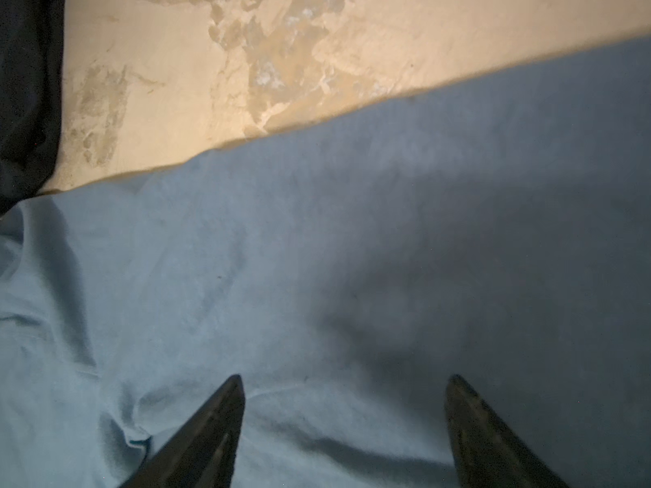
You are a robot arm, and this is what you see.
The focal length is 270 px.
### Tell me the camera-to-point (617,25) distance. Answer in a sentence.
The estimated depth of point (617,25) from the camera is 9.0 centimeters.

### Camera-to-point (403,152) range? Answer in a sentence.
The depth of point (403,152) is 12.1 centimeters.

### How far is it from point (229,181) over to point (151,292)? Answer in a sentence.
The actual distance between point (229,181) and point (151,292) is close to 8.3 centimeters.

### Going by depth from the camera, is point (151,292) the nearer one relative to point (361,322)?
No

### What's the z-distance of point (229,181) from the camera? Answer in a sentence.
Point (229,181) has a depth from the camera of 16.2 centimeters.

